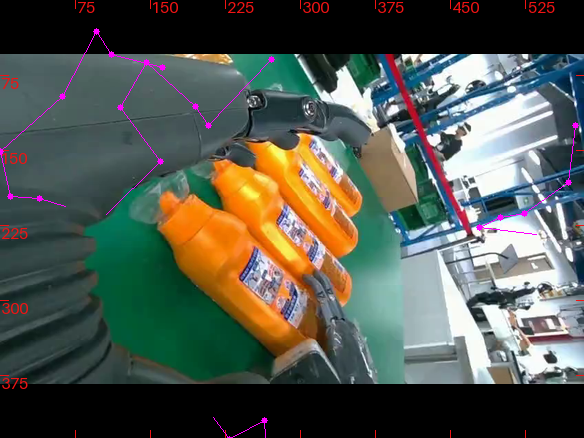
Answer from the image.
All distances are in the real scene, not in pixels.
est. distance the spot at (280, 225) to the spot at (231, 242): 3.4in.
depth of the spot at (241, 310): 12.0in.
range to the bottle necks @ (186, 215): 11.1in.
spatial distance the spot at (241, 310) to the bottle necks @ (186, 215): 4.3in.
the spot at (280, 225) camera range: 14.5in.
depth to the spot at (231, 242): 11.6in.
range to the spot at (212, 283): 11.4in.
